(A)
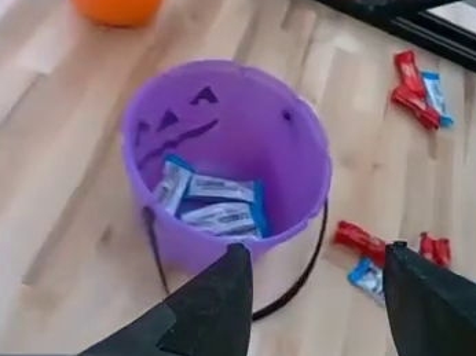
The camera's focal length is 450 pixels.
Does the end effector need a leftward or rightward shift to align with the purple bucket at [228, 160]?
left
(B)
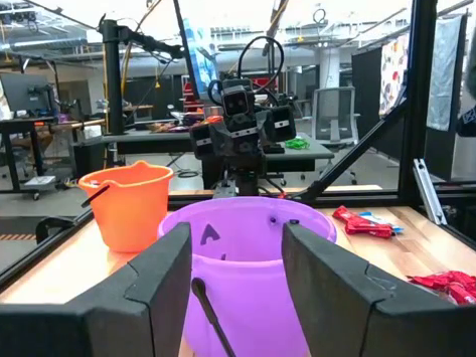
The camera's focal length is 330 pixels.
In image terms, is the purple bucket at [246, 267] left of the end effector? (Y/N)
N
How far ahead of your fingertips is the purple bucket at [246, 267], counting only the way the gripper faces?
11.5 centimeters
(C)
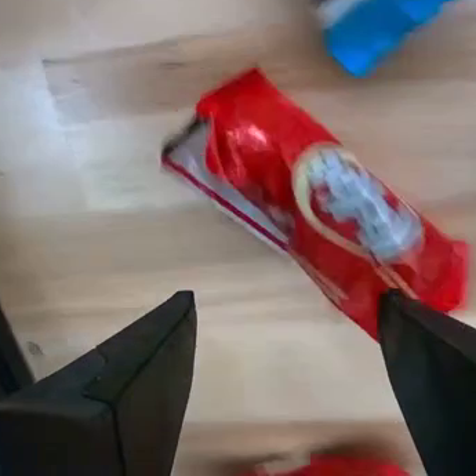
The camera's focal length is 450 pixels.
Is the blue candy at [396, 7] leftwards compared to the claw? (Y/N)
N
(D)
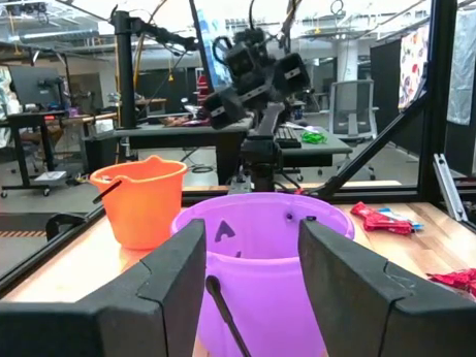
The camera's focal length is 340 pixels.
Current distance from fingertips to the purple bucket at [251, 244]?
32.1 centimeters
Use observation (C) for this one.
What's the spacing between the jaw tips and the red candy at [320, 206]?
2.6 centimeters
